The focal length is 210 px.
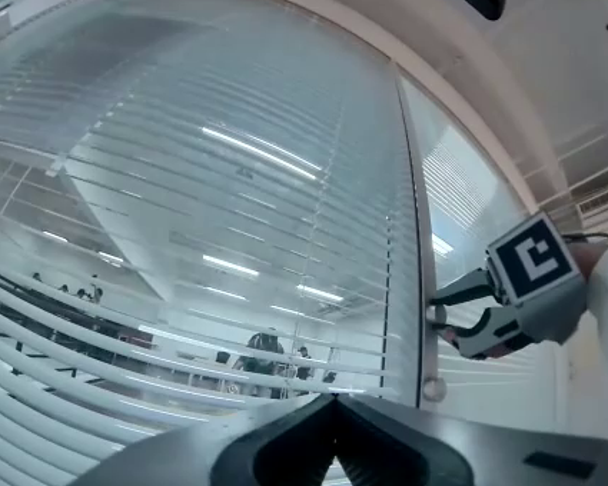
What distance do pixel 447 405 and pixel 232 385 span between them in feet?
0.988

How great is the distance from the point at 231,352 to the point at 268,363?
0.113ft

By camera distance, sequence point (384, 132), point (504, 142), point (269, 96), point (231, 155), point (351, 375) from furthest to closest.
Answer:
point (504, 142) → point (384, 132) → point (269, 96) → point (231, 155) → point (351, 375)

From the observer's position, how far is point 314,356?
18.7 cm

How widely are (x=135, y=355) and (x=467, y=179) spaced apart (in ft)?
2.900

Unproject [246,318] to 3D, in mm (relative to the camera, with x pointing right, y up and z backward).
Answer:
(-52, -65, -183)

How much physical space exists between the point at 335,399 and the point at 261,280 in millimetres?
138

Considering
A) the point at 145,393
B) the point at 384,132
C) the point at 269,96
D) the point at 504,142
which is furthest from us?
the point at 504,142

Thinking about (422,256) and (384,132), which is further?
(384,132)

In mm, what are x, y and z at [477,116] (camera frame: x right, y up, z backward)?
(1745, 1438, -1765)

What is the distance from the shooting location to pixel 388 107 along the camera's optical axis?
52.0cm

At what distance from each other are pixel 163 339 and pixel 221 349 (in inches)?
1.90

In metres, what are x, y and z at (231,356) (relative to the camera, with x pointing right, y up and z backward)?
(-0.064, -0.093, -0.163)

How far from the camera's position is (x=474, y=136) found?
3.525 feet

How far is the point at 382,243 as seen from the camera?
284mm

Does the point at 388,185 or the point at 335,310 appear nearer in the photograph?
the point at 335,310

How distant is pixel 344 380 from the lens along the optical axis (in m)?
0.182

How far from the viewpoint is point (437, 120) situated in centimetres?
77.5

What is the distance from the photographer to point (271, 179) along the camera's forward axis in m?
0.262

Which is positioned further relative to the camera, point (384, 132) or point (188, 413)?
point (384, 132)

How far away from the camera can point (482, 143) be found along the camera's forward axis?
1.120 m

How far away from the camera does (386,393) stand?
18.9cm

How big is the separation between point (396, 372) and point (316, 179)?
264 mm
